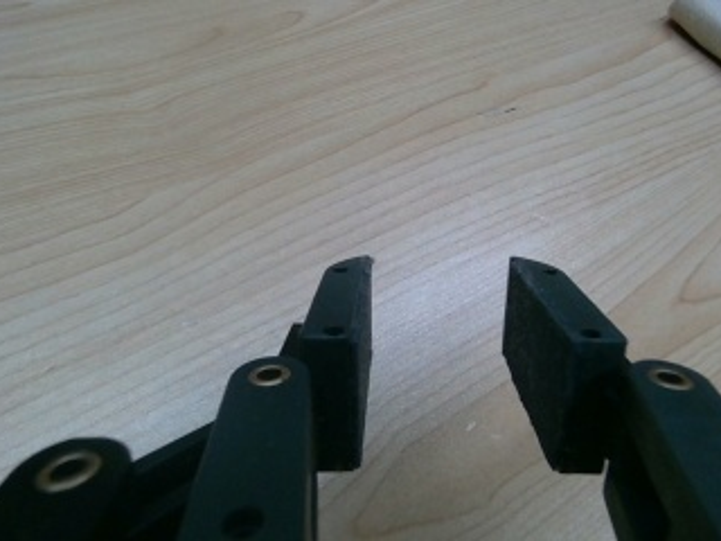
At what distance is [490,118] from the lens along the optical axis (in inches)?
8.38

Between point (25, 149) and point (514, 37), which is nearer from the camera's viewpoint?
point (25, 149)

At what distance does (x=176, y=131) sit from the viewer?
0.201 m

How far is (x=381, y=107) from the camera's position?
214 mm

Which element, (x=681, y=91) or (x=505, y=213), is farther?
(x=681, y=91)

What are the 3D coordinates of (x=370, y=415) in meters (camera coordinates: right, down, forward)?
(0.003, 0.040, 0.136)

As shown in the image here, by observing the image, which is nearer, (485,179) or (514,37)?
(485,179)

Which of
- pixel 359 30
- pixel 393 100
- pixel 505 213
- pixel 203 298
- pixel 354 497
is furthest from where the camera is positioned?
pixel 359 30

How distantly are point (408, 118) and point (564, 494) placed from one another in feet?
0.509

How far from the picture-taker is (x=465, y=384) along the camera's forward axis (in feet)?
0.465

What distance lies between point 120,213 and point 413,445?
12.7 centimetres

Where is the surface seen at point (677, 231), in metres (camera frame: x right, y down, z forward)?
(0.121, -0.015, 0.178)

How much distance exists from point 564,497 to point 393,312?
0.231ft

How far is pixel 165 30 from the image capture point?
0.242 meters

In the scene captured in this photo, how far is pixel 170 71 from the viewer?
0.224m

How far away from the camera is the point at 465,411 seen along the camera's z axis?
0.137 m

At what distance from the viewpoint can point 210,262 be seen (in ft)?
0.539

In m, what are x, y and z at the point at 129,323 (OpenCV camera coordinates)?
(-0.069, 0.016, 0.151)

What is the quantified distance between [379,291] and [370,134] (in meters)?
0.078

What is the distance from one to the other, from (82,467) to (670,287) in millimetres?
176

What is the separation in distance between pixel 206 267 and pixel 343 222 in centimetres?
4.9

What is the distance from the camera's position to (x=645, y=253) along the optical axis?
0.171 meters

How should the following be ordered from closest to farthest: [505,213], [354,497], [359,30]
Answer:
[354,497] < [505,213] < [359,30]
